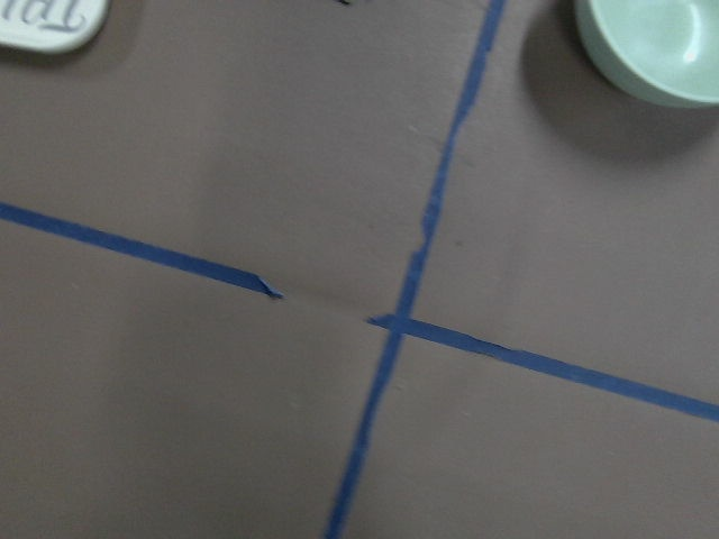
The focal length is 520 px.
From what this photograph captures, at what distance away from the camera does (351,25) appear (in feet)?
1.056

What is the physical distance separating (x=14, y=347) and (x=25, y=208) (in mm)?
84

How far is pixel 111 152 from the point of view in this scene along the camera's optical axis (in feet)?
1.034

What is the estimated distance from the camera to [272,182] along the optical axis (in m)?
0.319

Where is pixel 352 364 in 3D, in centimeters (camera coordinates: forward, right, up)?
(31.7, -0.5, -5.9)

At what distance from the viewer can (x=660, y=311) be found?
0.321 metres

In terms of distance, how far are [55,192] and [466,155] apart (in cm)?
25.1

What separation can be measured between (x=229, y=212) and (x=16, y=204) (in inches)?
5.05

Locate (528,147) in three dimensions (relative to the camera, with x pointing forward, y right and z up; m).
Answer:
(0.322, 0.104, 0.075)

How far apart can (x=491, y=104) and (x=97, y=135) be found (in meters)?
0.242

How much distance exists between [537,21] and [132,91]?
255 millimetres

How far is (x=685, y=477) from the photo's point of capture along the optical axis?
12.58 inches

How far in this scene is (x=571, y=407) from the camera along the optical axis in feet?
1.046

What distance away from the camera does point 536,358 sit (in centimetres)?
31.9

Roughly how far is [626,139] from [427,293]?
6.18 inches

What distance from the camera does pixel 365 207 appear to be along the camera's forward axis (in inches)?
12.57

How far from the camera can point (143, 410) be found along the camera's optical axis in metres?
0.314

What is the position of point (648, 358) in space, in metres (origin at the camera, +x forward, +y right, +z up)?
(0.321, 0.178, -0.056)
